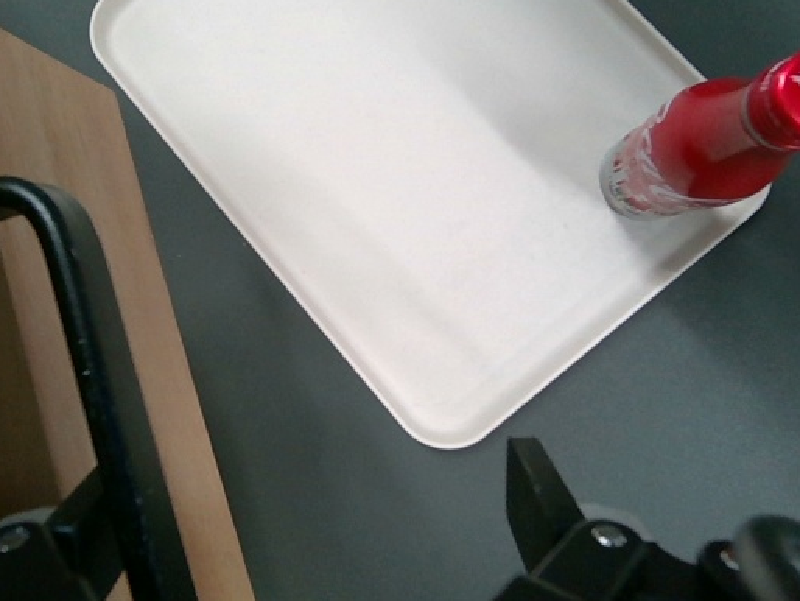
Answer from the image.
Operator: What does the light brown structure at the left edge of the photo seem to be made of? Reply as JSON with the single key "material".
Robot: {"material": "wood"}
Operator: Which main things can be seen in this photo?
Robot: Tray, red bottle, wooden structure, black bar, black gripper parts
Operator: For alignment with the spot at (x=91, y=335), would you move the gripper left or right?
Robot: left
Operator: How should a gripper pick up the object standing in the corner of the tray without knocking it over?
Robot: Grip its body firmly, keep it upright
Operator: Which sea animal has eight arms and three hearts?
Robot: An octopus
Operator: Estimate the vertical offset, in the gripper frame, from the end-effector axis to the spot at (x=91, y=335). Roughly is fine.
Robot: up 4 cm
